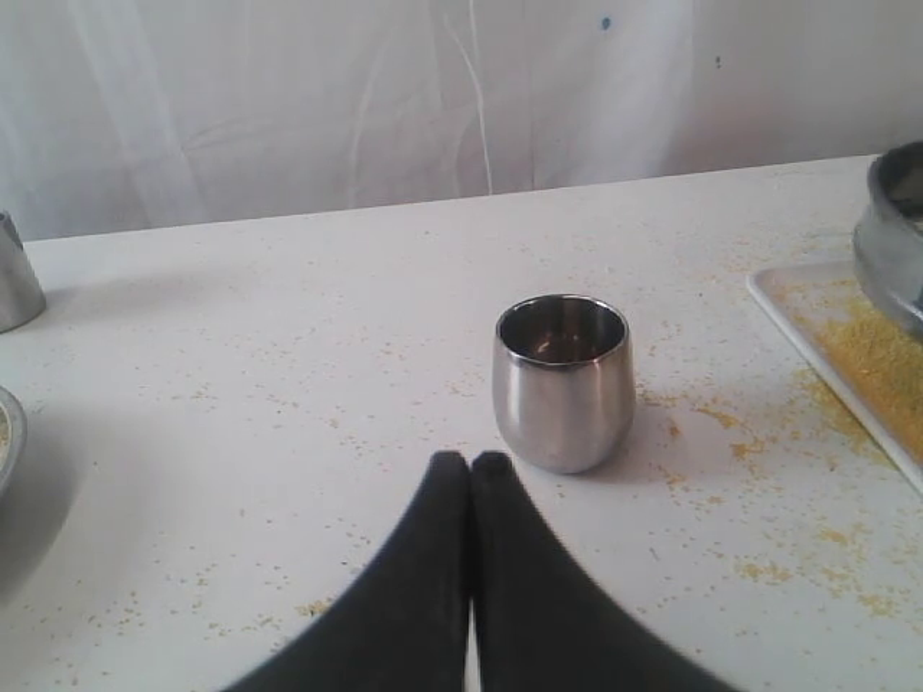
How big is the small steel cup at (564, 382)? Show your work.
Actual span: about 9.3 cm
Endpoints: (564, 296), (564, 472)
Span in the image = 472 - 296 = 176 px
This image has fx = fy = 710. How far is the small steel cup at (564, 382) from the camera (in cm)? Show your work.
Depth = focal length * actual span / span in the image = 710 * 9.3 / 176 = 37.5 cm
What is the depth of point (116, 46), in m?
0.711
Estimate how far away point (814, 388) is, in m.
0.419
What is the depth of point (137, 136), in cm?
76.0
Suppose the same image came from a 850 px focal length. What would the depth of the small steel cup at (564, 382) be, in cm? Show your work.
Depth = focal length * actual span / span in the image = 850 * 9.3 / 176 = 44.9 cm
